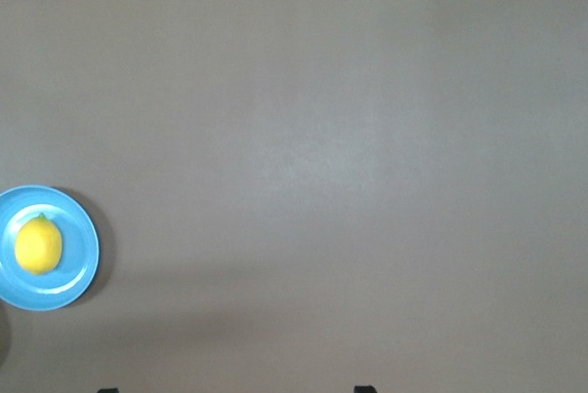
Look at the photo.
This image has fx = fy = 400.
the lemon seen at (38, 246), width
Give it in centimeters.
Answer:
approx. 7.4 centimeters
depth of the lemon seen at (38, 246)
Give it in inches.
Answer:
approx. 22.9 inches
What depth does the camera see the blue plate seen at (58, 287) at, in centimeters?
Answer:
approx. 64.0 centimeters
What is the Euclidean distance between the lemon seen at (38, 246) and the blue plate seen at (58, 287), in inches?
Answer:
approx. 3.5 inches
